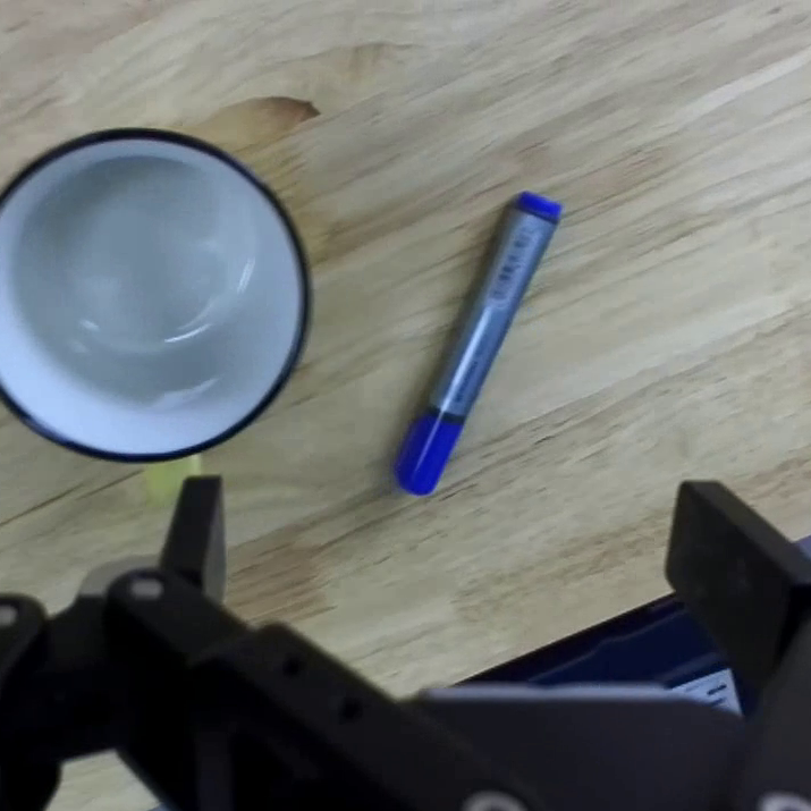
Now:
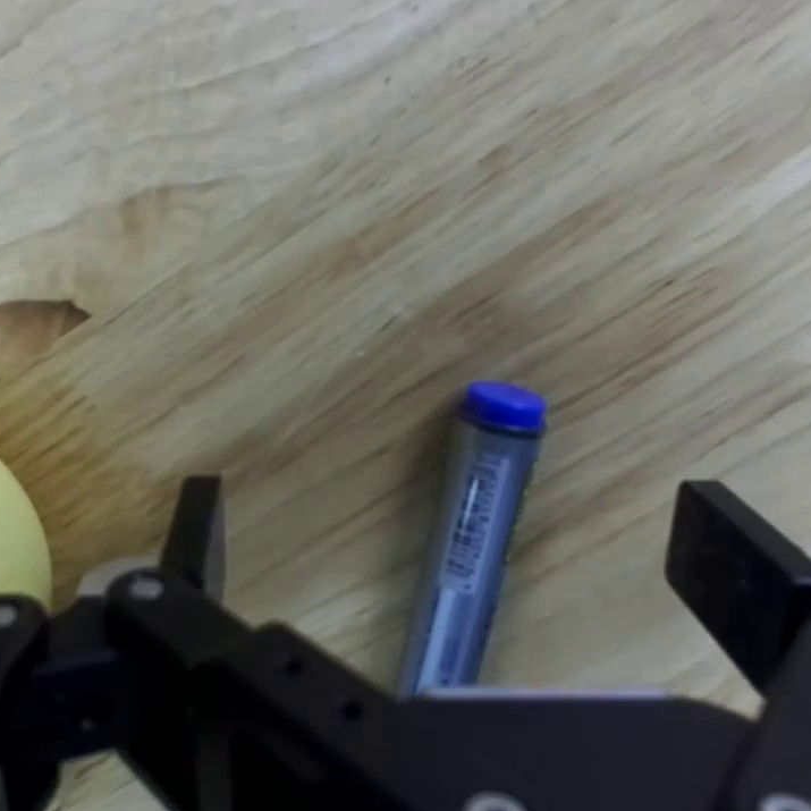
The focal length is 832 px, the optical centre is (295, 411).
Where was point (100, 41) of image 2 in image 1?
out of view
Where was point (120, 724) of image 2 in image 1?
on the gripper
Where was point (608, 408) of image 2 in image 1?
[590, 221]
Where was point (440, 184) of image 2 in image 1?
[529, 71]
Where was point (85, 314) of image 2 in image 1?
[317, 112]
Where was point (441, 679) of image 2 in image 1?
[475, 361]
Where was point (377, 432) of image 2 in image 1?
[462, 214]
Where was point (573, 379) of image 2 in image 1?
[575, 200]
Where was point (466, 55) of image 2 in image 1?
out of view
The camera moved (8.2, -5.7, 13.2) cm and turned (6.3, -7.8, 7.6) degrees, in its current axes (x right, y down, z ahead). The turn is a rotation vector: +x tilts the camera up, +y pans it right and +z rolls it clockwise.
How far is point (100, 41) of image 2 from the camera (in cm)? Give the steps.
Same point in image 1: out of view, so can't triangulate
Depth by eye ≈ 16.2 cm
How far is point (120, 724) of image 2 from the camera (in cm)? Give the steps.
Same point in image 1: it moves with the camera, so can't triangulate
Depth by eye ≈ 11.6 cm
